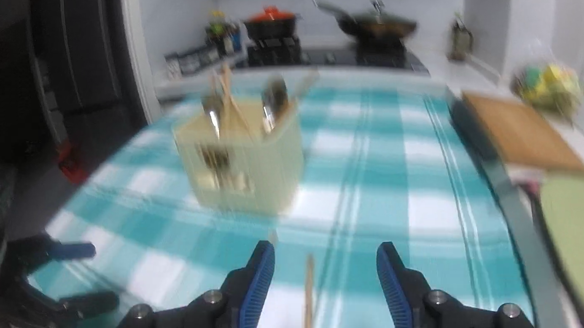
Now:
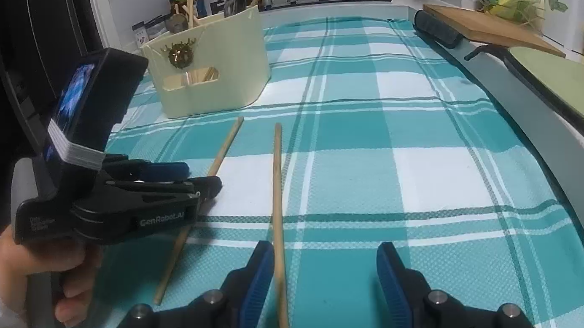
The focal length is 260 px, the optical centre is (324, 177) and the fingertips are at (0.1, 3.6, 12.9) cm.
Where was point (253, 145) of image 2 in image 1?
[285, 273]
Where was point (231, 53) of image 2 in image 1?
[267, 170]
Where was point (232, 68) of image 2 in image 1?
[267, 182]
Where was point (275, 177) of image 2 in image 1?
[306, 324]
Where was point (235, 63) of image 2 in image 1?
[269, 178]
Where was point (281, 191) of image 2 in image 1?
out of view
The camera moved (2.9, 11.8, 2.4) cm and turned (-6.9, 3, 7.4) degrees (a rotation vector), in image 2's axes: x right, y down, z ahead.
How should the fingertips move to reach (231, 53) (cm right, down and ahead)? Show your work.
Same point in image 1: (267, 170)
Lens distortion: too large to triangulate
Depth ≈ 27.5 cm
Right of the camera ≈ -11.3 cm
Down from the camera ≈ -15.2 cm
Offset = (right, down, depth) - fingertips = (-11.3, -15.2, 27.5) - (0.1, 3.6, 12.9) = (-11.4, -18.8, 14.6) cm
Between the fingers? no
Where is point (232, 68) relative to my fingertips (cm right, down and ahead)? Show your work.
Same point in image 1: (267, 182)
Lens distortion: too large to triangulate
Depth ≈ 28.8 cm
Right of the camera ≈ -11.3 cm
Down from the camera ≈ -13.6 cm
Offset = (right, down, depth) - fingertips = (-11.3, -13.6, 28.8) - (0.1, 3.6, 12.9) = (-11.4, -17.2, 15.9) cm
Between the fingers? no
